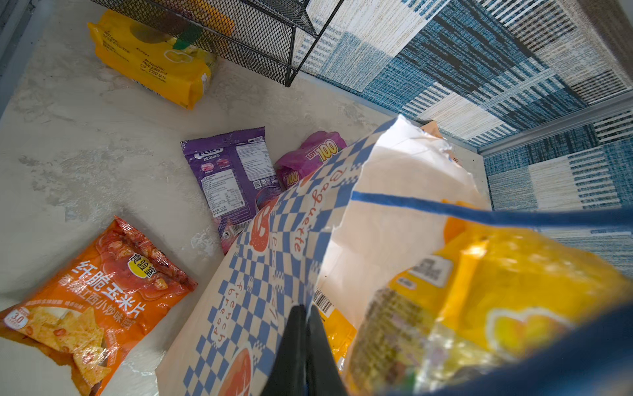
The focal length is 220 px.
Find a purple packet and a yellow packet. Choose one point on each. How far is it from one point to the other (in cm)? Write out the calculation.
Purple packet: pixel (229, 160), depth: about 35.3 cm
Yellow packet: pixel (137, 50), depth: about 29.7 cm
Gap across the image: about 16.8 cm
Depth gap = 35.3 - 29.7 = 5.6 cm
Distance = sqrt(gap across the image^2 + depth gap^2) = sqrt(16.8^2 + 5.6^2) = 17.7 cm
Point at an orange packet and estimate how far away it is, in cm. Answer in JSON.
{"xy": [104, 301], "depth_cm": 24.8}
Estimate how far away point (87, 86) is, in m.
0.32
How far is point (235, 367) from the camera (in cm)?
13.8
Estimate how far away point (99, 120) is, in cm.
31.2
